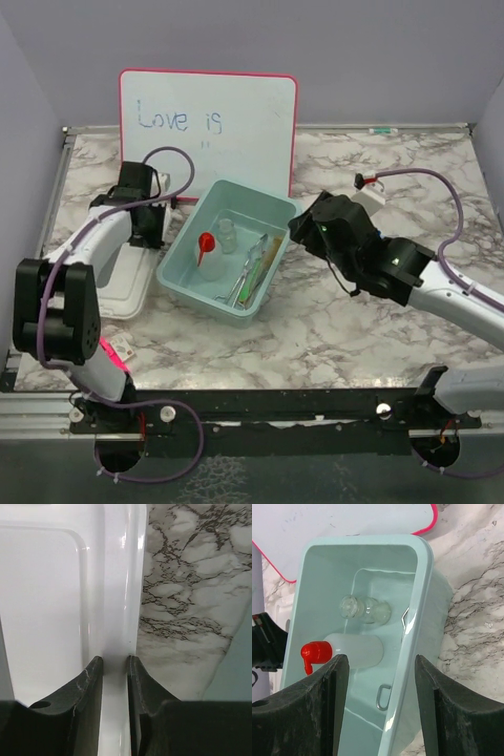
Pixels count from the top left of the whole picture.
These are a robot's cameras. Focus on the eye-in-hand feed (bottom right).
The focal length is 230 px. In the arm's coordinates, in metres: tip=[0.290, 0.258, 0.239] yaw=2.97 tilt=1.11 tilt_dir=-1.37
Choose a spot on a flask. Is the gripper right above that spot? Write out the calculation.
Flask: at (367, 610)
Where the gripper would land: (476, 657)
Offset right in the image: about -0.155 m
Offset up in the image: about 0.078 m
Image right, in the arm's axes = (cos(yaw), sin(yaw)) = (cos(2.97), sin(2.97)) = (-0.985, 0.171)
Image up, in the arm's axes = (-sin(yaw), cos(yaw)) = (-0.171, -0.985)
Move = offset right * image right + offset up * image up = -0.155 * (-0.985, 0.171) + 0.078 * (-0.171, -0.985) = (0.139, -0.103) m
Goal = tip + move = (0.290, 0.258) + (0.139, -0.103) = (0.429, 0.155) m
Length of the move = sqrt(0.139^2 + (-0.103)^2) = 0.173 m
Lined up (within 0.02 m)? 0.173 >= 0.02, so no
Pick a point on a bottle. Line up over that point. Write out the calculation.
Bottle: at (359, 651)
Where the gripper would land: (476, 657)
Offset right in the image: about -0.164 m
Offset up in the image: about 0.011 m
Image right, in the arm's axes = (cos(yaw), sin(yaw)) = (cos(2.97), sin(2.97)) = (-0.985, 0.171)
Image up, in the arm's axes = (-sin(yaw), cos(yaw)) = (-0.171, -0.985)
Move = offset right * image right + offset up * image up = -0.164 * (-0.985, 0.171) + 0.011 * (-0.171, -0.985) = (0.160, -0.039) m
Goal = tip + move = (0.290, 0.258) + (0.160, -0.039) = (0.450, 0.219) m
Length of the move = sqrt(0.160^2 + (-0.039)^2) = 0.165 m
Lined up before the move (within 0.02 m)? 0.165 >= 0.02, so no
